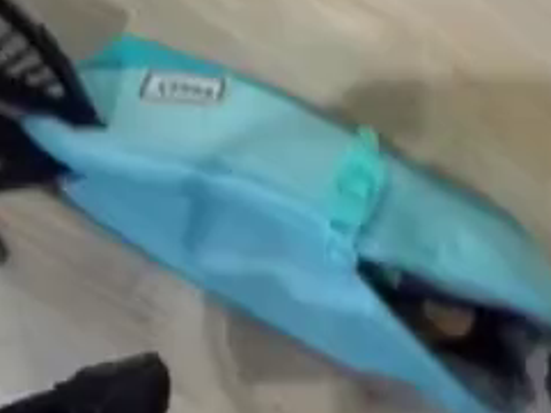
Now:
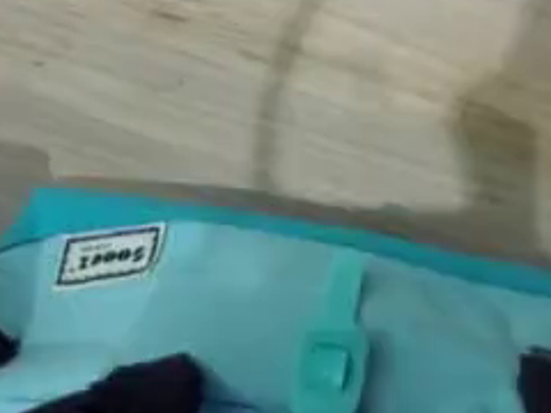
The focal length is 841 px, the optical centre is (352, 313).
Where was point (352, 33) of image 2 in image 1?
out of view
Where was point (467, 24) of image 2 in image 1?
[471, 14]
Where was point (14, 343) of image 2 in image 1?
[102, 119]
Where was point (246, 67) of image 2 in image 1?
out of view
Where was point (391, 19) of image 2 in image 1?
out of view
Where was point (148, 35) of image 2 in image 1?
out of view
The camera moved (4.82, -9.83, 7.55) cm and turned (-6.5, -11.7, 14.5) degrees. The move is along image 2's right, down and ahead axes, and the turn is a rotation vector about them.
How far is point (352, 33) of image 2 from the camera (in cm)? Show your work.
In image 1: out of view, so can't triangulate
Depth by eye ≈ 26.4 cm
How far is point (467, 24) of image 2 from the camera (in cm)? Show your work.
In image 1: (471, 14)
Lens distortion: small
Without the rotation = (471, 14) rotated by (6.5, 11.7, -14.5) degrees = (562, -159)
Parallax in y = -159 − 24 = -183 px
Pixels from centre = -159 − 313 = -472 px
Depth = (focal length × move down − pixels from centre × move ahead) / parallax = (841 × (-9.83) − (-472) × 7.55) / (-183) = (-8267.03 − (-3563.6)) / (-183) = -4703.43 / (-183) = 25.7 cm
